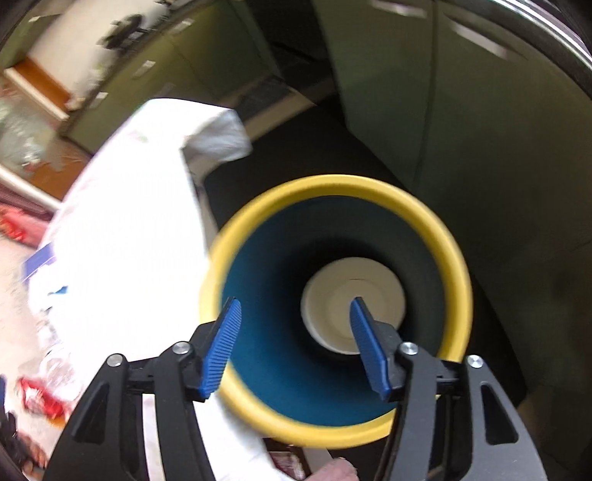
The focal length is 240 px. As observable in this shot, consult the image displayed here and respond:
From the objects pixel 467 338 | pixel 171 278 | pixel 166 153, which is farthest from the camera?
pixel 166 153

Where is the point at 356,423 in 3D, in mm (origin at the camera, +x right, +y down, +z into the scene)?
(49, 146, 143)

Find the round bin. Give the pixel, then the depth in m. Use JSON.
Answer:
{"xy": [335, 430], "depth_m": 0.138}

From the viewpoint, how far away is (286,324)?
11.76 inches

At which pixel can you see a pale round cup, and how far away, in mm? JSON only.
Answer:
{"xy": [335, 299], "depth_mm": 308}

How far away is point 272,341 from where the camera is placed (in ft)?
0.855

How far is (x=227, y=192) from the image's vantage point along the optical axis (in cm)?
107.7

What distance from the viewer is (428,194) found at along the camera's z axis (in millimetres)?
640

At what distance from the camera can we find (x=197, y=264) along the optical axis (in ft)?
0.770

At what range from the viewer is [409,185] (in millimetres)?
732

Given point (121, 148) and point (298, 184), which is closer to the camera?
point (298, 184)

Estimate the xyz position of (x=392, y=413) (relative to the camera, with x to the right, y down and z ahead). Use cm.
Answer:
(7.4, 13.1, 13.2)

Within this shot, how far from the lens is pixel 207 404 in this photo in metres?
0.158

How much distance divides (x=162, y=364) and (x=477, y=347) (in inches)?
34.55

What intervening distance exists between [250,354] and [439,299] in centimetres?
18.7

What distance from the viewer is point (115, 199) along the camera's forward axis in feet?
0.812

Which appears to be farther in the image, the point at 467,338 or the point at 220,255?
the point at 220,255

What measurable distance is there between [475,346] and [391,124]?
30.01 inches

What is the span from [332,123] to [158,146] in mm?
951
